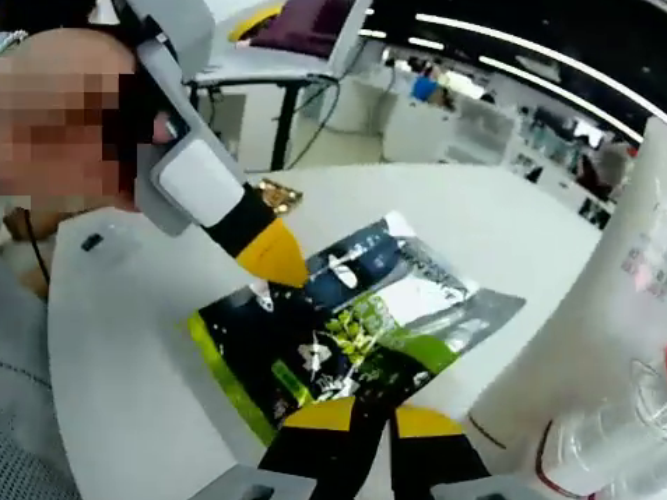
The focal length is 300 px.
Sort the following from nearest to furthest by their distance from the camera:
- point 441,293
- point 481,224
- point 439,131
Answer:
point 441,293, point 481,224, point 439,131

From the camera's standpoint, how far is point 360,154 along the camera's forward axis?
2842mm

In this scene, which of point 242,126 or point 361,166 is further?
point 242,126

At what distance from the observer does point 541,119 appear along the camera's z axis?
341.6cm

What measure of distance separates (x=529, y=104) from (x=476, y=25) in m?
1.524

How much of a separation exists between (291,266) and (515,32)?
16.519 feet

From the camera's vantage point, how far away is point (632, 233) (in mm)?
55

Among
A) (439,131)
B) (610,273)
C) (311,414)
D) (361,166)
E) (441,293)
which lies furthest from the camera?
(439,131)

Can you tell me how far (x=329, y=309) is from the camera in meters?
0.154

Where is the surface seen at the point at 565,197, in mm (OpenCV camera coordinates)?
(1707, -427, 1694)

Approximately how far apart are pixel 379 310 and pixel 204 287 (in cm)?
12.7

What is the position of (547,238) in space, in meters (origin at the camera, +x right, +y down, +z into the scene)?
(0.391, -0.027, 0.444)

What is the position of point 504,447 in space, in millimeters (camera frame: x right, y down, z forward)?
(81, 98, 104)

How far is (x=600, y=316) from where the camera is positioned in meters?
0.065

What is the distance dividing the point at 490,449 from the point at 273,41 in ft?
2.250

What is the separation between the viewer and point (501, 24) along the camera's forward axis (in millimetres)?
2951

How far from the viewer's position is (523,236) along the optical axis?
40.9 cm

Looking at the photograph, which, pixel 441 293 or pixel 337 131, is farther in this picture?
pixel 337 131

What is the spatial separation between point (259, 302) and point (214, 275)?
76 millimetres

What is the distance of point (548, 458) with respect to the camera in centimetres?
5.4

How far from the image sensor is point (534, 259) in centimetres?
35.5

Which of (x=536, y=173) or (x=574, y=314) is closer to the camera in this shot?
(x=574, y=314)

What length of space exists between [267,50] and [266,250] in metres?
0.570
